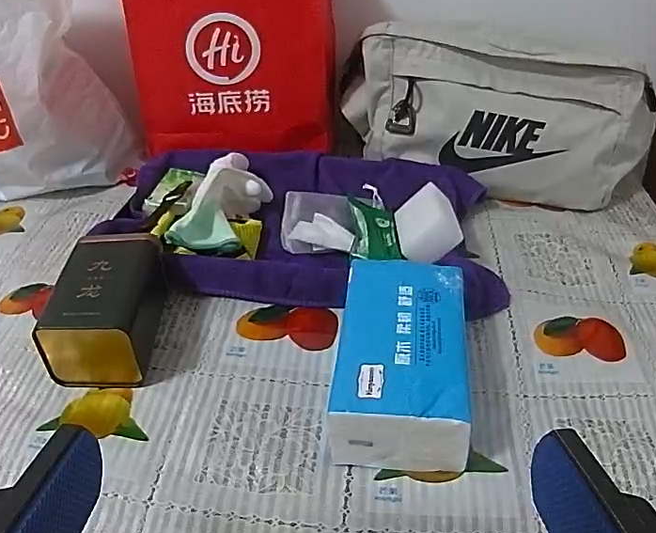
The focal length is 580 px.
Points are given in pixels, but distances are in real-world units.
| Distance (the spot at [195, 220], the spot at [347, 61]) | 12.7 in. |
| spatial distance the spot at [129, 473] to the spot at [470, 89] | 19.6 in. |
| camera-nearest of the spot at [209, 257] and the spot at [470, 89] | The spot at [209, 257]. |
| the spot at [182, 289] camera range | 19.8 in. |
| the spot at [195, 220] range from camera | 19.9 in. |
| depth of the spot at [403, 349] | 14.5 in. |
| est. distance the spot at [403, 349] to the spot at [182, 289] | 8.9 in. |
